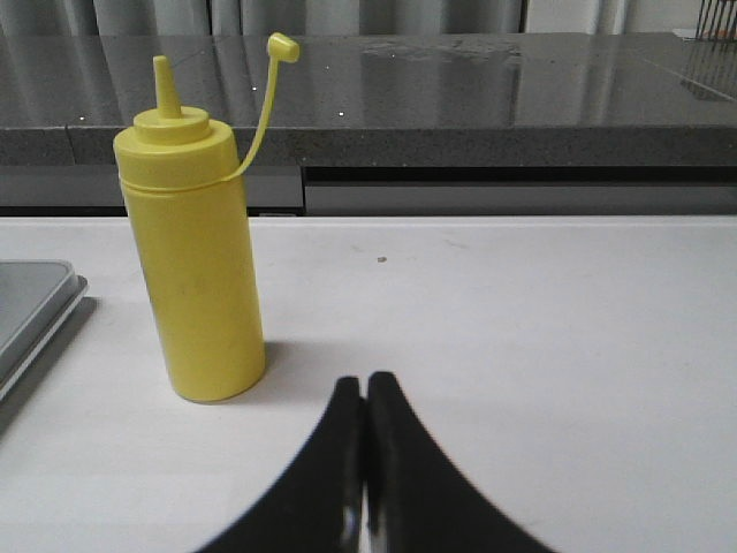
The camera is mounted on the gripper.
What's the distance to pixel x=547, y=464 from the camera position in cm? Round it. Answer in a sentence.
From the viewpoint of this photo, pixel x=547, y=464 is 31 centimeters away.
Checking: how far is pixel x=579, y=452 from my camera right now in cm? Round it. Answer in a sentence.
From the lens, pixel x=579, y=452 is about 32 centimeters away.
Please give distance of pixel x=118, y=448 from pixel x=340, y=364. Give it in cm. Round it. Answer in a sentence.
The estimated distance from pixel x=340, y=364 to pixel x=118, y=448 is 14 centimeters.
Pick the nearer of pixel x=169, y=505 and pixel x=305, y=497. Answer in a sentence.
Between pixel x=169, y=505 and pixel x=305, y=497, the one closer to the camera is pixel x=305, y=497.
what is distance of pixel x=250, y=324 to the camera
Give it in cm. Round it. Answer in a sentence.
Pixel x=250, y=324 sits 35 centimeters from the camera.
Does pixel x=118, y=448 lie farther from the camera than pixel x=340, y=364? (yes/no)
no
